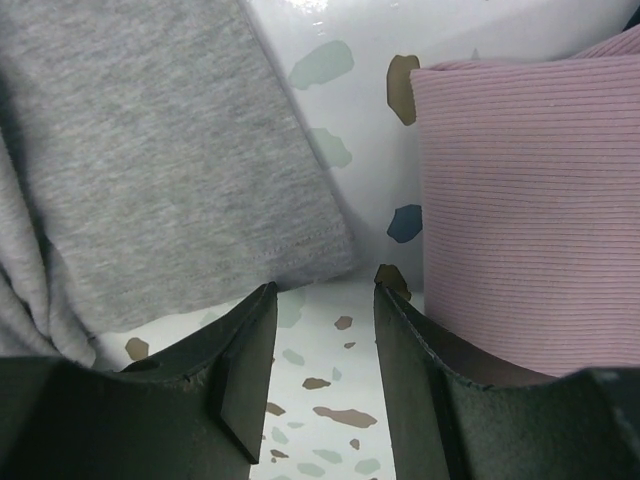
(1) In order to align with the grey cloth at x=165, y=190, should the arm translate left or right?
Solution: left
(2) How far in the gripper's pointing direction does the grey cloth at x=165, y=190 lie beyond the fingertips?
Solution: 0.028 m
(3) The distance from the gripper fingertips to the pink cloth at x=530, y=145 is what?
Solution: 0.086 m
